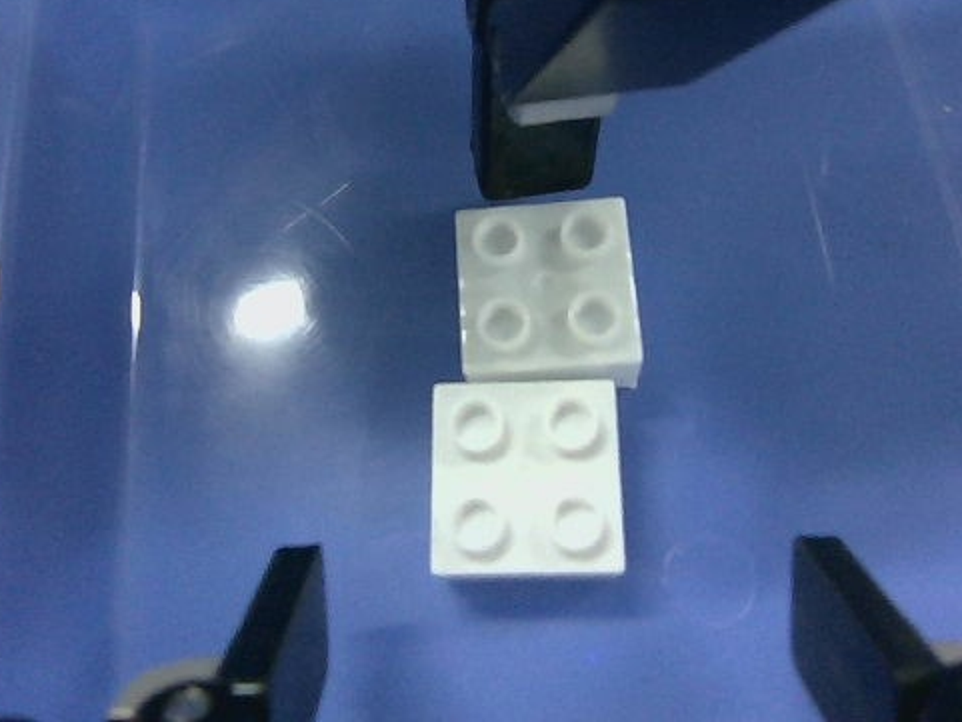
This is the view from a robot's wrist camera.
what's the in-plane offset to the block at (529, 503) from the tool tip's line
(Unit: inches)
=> left 0.2, then up 0.6
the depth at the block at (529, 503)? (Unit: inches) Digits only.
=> 6.1
